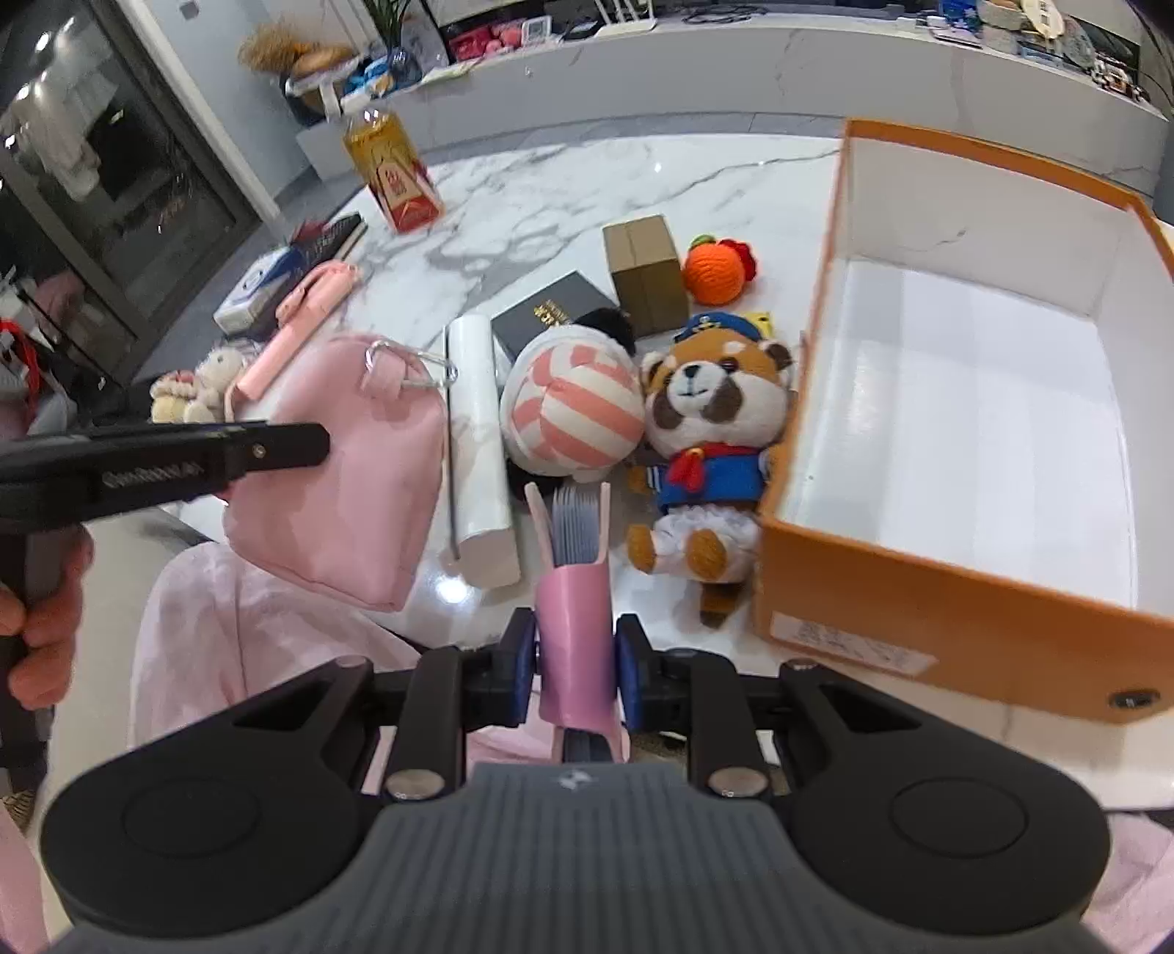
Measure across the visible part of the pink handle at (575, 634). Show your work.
Physical span ≈ 3.7 cm
Opposite edges: (573, 565), (579, 729)
Apparent span = sqrt((579 - 573)^2 + (729 - 565)^2) = 164 px
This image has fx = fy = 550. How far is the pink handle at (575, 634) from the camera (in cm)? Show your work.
Distance from the camera = focal length * physical span / apparent span = 550 * 3.7 / 164 = 12.4 cm
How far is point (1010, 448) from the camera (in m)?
0.231
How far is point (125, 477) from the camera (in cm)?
15.1
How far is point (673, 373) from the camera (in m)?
0.230
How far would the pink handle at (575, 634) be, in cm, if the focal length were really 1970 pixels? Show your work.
Distance from the camera = focal length * physical span / apparent span = 1970 * 3.7 / 164 = 44.4 cm
